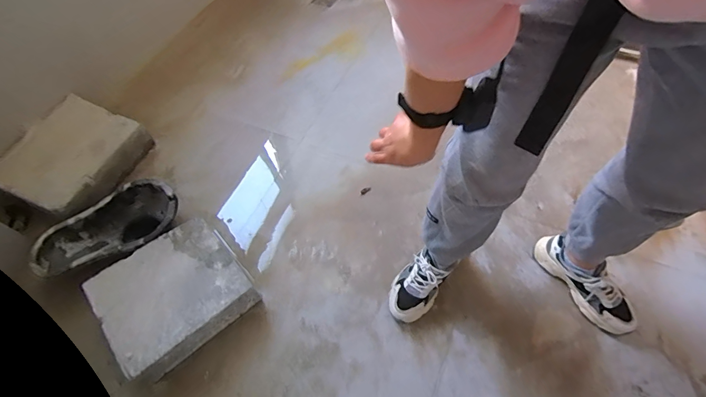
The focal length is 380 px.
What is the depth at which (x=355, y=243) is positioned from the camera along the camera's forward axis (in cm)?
101.1

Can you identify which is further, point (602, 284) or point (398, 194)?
point (398, 194)

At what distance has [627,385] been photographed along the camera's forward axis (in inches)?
32.32

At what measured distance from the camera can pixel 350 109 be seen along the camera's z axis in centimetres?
125.8

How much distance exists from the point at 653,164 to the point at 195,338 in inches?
35.23

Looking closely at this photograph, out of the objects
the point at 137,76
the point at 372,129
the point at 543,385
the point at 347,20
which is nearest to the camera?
the point at 543,385

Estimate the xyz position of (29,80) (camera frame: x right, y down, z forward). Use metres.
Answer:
(-1.175, -0.427, 1.367)

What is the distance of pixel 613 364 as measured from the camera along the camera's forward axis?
0.85 meters

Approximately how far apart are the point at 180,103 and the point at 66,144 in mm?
367

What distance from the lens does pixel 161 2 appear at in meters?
1.61

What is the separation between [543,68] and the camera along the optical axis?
415mm

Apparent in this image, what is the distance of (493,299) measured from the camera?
0.92m

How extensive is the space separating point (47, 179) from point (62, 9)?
2.364 feet

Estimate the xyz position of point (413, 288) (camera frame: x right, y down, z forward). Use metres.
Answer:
(0.140, 0.209, 0.877)

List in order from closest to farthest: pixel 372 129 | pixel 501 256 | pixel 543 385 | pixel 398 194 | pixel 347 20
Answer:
pixel 543 385 < pixel 501 256 < pixel 398 194 < pixel 372 129 < pixel 347 20

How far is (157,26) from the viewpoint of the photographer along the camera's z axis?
1688 mm

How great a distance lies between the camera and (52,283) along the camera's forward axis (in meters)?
0.88

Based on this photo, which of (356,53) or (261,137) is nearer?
(261,137)

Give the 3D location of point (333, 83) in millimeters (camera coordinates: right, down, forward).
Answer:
(-69, -413, 1351)

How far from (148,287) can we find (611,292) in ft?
3.45

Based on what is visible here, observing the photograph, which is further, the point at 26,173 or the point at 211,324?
the point at 26,173

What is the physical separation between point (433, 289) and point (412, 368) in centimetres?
18.3

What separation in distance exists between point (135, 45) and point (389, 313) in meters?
1.58
